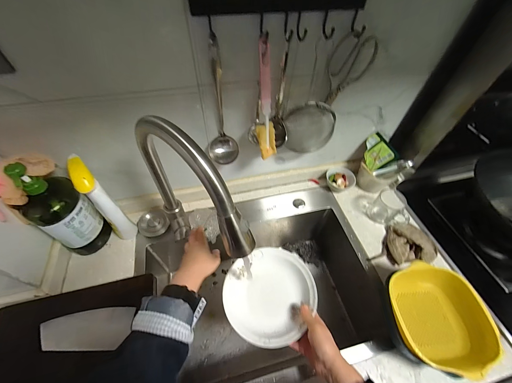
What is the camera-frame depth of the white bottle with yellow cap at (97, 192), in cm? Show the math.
Edge pixels: (67, 160), (132, 239)
Real size across the view ~ 23.2 cm
Size in the image = sqrt((132 - 67)**2 + (239 - 160)**2) = 102 px
Focal length ~ 230 px
Distance = focal length * real size / size in the image = 230 * 23.2 / 102 = 52.3 cm
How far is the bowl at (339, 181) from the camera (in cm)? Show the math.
Edge pixels: (326, 179), (356, 179)
Real size across the view ~ 9.5 cm
Size in the image = 356 - 326 = 30 px
Distance = focal length * real size / size in the image = 230 * 9.5 / 30 = 72.8 cm
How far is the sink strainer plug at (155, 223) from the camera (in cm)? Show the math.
Edge pixels: (136, 223), (169, 223)
Real size across the view ~ 8.8 cm
Size in the image = 169 - 136 = 33 px
Distance = focal length * real size / size in the image = 230 * 8.8 / 33 = 61.3 cm
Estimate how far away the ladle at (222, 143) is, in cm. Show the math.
Edge pixels: (215, 34), (215, 162)
Real size across the view ~ 25.9 cm
Size in the image = 162 - 34 = 128 px
Distance = focal length * real size / size in the image = 230 * 25.9 / 128 = 46.5 cm
